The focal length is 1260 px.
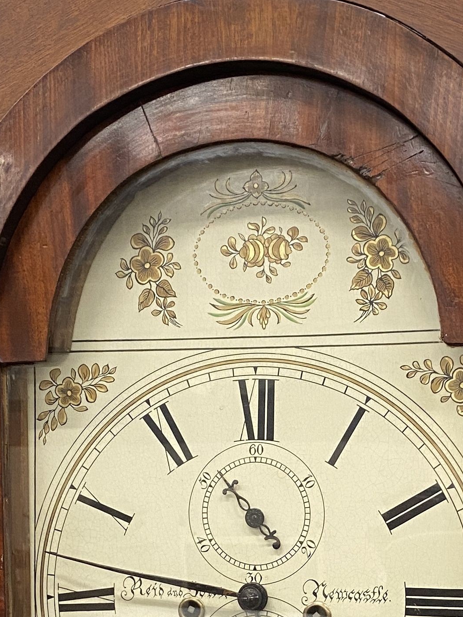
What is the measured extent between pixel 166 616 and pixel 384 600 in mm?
147

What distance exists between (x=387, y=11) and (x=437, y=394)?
0.24m

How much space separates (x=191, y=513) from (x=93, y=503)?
2.7 inches

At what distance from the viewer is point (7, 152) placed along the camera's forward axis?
84cm

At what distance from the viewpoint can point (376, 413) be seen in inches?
31.4

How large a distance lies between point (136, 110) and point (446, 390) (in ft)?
0.89

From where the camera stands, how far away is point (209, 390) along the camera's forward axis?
2.72ft

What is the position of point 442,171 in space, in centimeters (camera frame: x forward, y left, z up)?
(77, -13, 8)

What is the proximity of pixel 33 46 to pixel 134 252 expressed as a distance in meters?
0.15

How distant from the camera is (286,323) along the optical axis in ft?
2.68

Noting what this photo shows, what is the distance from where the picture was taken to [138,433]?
2.76 ft

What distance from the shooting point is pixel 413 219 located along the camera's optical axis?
0.78 metres

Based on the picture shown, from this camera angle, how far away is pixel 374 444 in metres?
0.80

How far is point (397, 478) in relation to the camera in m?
0.79

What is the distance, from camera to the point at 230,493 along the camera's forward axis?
82 centimetres

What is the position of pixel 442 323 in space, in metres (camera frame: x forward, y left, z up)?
(0.77, -0.13, -0.01)

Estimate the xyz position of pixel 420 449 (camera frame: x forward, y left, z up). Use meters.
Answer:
(0.79, -0.12, -0.09)

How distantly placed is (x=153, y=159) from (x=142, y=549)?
0.26m
